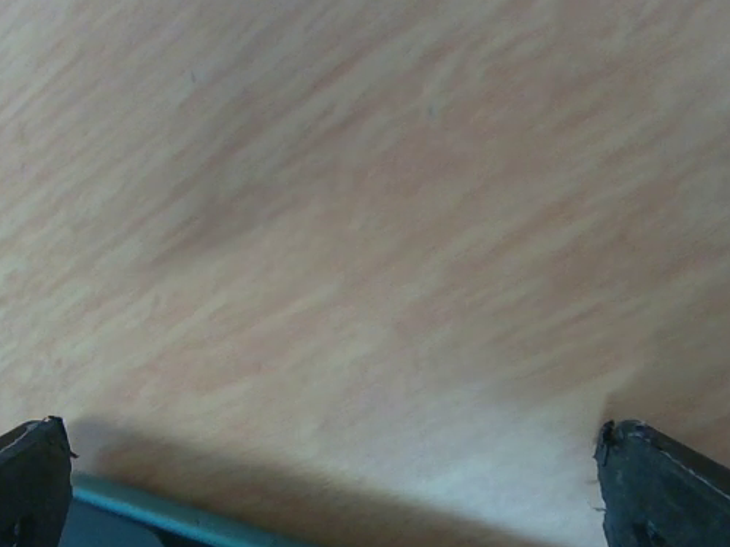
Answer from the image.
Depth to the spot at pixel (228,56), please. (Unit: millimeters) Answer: I'd estimate 107 mm.
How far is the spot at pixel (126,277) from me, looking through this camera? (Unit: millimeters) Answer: Approximately 126 mm.
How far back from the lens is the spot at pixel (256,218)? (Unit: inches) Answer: The depth is 4.4 in.
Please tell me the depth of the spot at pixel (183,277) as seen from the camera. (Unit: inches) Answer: I'd say 4.8 in.
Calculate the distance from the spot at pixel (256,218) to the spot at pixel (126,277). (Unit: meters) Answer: The distance is about 0.037 m.
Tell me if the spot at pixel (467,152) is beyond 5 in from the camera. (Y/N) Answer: N
